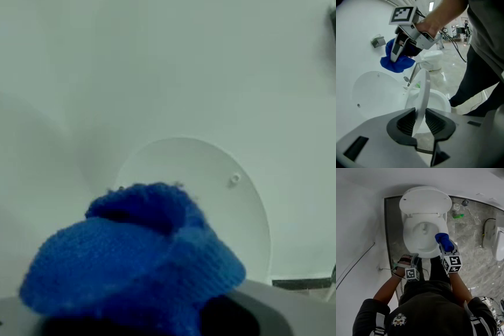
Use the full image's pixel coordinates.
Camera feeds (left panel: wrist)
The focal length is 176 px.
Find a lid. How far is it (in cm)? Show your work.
Location: (206, 194)
Endpoints: (142, 148), (270, 238)
Size in the image = sqrt((270 - 142)**2 + (238 - 148)**2) = 156 px
Actual size ~ 30.0 cm
Depth = focal length * actual size / size in the image = 176 * 30.0 / 156 = 33.8 cm
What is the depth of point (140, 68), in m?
0.527
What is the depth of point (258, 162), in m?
0.524
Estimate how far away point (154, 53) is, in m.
0.493
